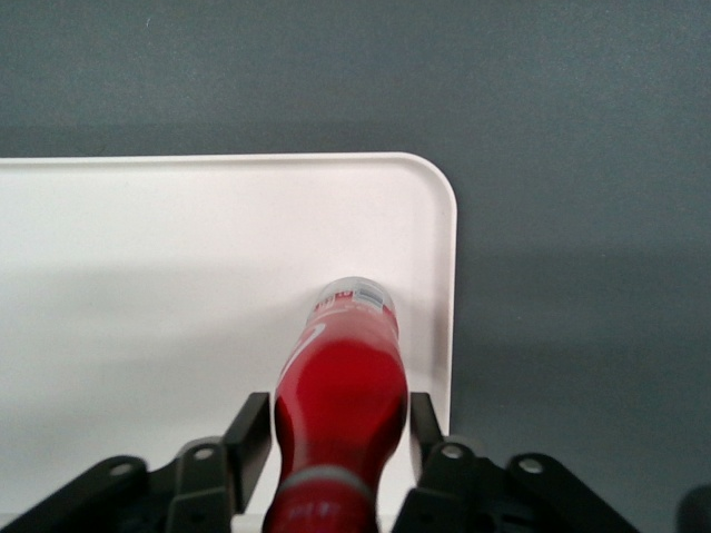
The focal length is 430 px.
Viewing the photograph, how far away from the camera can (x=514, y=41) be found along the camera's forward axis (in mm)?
238

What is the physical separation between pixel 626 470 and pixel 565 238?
0.176 metres

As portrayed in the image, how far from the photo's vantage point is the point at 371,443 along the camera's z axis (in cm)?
12.5

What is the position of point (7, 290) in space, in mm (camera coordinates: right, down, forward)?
(-223, 16, 275)

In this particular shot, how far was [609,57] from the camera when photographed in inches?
9.39

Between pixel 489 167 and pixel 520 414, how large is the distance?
0.547ft

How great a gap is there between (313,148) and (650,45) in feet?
0.654

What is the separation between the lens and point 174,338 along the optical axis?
10.99 inches

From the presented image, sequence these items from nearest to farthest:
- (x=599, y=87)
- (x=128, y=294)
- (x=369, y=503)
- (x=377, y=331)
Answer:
(x=369, y=503) < (x=377, y=331) < (x=599, y=87) < (x=128, y=294)

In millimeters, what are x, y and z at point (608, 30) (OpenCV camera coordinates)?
(141, -132, 235)

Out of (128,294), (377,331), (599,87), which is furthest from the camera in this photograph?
(128,294)

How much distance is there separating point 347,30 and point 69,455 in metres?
0.335

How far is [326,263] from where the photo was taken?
26.5 cm

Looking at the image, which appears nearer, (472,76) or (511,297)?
(472,76)

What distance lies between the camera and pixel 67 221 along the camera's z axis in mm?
264

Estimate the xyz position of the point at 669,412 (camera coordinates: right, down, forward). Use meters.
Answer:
(0.214, 0.099, 0.286)

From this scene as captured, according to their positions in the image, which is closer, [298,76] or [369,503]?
[369,503]

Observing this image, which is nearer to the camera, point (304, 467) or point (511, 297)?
point (304, 467)

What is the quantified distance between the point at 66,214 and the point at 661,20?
14.34 inches

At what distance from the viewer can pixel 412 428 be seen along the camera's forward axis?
0.134 m

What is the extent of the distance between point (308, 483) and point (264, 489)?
228 mm

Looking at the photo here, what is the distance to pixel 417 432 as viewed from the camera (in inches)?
4.72

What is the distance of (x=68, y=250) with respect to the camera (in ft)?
0.880
